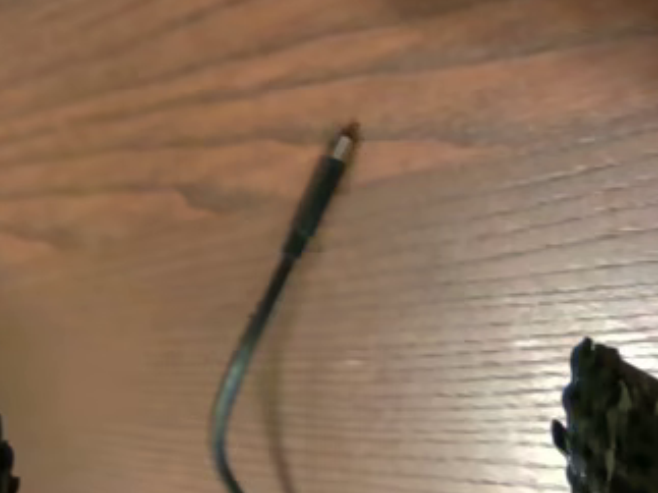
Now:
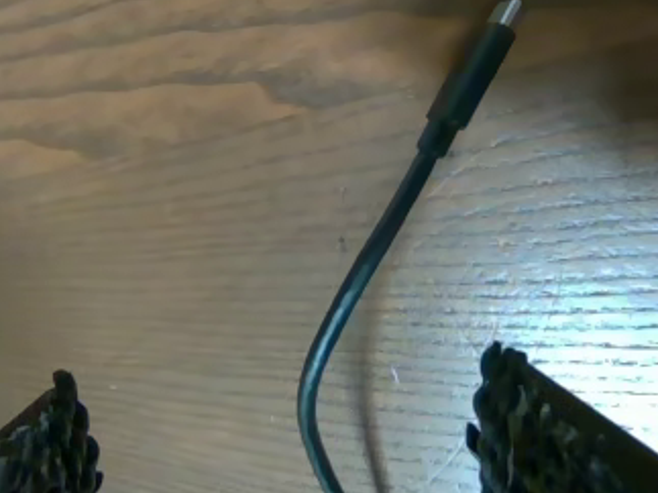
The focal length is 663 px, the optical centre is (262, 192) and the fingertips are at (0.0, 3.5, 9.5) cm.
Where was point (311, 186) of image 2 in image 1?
[224, 273]
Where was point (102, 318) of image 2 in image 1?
[72, 381]
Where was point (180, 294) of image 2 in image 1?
[132, 360]
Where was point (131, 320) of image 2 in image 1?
[94, 381]
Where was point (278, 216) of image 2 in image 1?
[202, 297]
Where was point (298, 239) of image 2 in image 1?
[218, 315]
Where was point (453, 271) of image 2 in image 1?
[333, 339]
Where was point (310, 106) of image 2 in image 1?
[219, 212]
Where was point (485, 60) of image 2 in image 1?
[322, 184]
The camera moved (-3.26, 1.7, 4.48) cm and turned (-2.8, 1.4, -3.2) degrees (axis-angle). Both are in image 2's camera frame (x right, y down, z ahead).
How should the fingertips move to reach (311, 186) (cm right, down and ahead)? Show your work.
Match in image 1: (224, 273)
Lens distortion: small
With the camera's turn undone = (224, 273) rotated by (2.8, -1.4, 3.2) degrees = (204, 238)
Shift in x = 204 - 311 = -107 px
Pixels from centre = 204 - 262 = -58 px
Depth = (focal length * move right - pixels from centre * move ahead) / shift = (663 * (-3.26) - (-58) * 4.48) / (-107) = (-2161.38 - (-259.84)) / (-107) = -1901.54 / (-107) = 17.8 cm
Right of the camera = (x - centre x) * depth / focal length = (311 - 262) * 17.8 / 663 = 1.3 cm
Down from the camera = (y - centre y) * depth / focal length = (186 - 192) * 17.8 / 663 = -0.2 cm
Offset = (right, down, depth) - fingertips = (1.3, -0.2, 17.8) - (0.0, 3.5, 9.5) = (1.3, -3.7, 8.3) cm
Between the fingers? no
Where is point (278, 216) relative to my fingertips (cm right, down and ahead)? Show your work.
Match in image 1: (202, 297)
Lens distortion: small
With the camera's turn undone = (202, 297) rotated by (2.8, -1.4, 3.2) degrees = (181, 260)
Shift in x = 181 - 278 = -97 px
Pixels from centre = 181 - 262 = -81 px
Depth = (focal length * move right - pixels from centre * move ahead) / shift = (663 * (-3.26) - (-81) * 4.48) / (-97) = (-2161.38 - (-362.88)) / (-97) = -1798.5 / (-97) = 18.5 cm
Right of the camera = (x - centre x) * depth / focal length = (278 - 262) * 18.5 / 663 = 0.4 cm
Down from the camera = (y - centre y) * depth / focal length = (216 - 192) * 18.5 / 663 = 0.7 cm
Offset = (right, down, depth) - fingertips = (0.4, 0.7, 18.5) - (0.0, 3.5, 9.5) = (0.4, -2.8, 9.0) cm
Between the fingers? no
